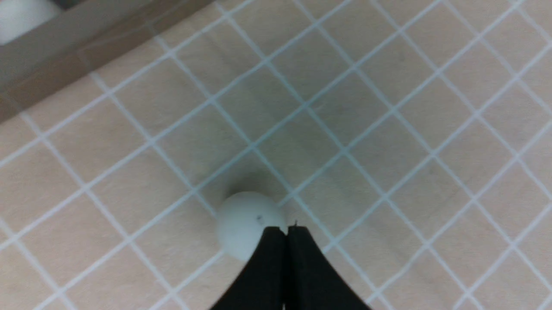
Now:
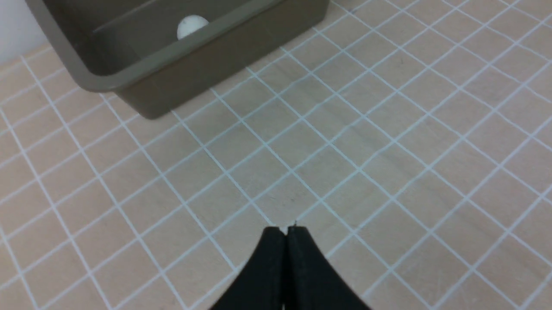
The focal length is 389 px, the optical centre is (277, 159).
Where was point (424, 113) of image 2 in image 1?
[427, 152]
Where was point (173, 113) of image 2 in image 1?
[24, 117]
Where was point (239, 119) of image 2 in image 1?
[146, 140]
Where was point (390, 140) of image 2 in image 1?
[380, 196]
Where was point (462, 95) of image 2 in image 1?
[478, 127]
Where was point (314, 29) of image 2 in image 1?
out of view
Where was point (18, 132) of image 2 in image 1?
out of view
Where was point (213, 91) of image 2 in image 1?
[96, 79]
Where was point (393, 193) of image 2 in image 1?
[378, 289]
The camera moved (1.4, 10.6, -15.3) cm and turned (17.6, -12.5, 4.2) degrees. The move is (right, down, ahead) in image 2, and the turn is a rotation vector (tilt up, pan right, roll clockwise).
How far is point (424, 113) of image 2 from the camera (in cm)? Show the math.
Same point in image 1: (427, 152)
Lens distortion: small
With the camera's turn undone = (427, 152) rotated by (-17.6, 12.5, -4.2) degrees = (549, 265)
Shift in y = 265 - 113 = 152 px
Pixels from centre = 265 - 159 = 106 px
Depth = (focal length * move down - pixels from centre * move ahead) / shift = (389 * 10.6 - 106 * (-15.3)) / 152 = (4123.4 - (-1621.8)) / 152 = 5745.2 / 152 = 37.8 cm
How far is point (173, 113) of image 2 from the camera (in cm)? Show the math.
Same point in image 1: (24, 117)
Lens distortion: small
With the camera's turn undone = (24, 117) rotated by (-17.6, 12.5, -4.2) degrees = (130, 250)
Shift in y = 250 - 113 = 137 px
Pixels from centre = 250 - 159 = 91 px
Depth = (focal length * move down - pixels from centre * move ahead) / shift = (389 * 10.6 - 91 * (-15.3)) / 137 = (4123.4 - (-1392.3)) / 137 = 5515.7 / 137 = 40.3 cm
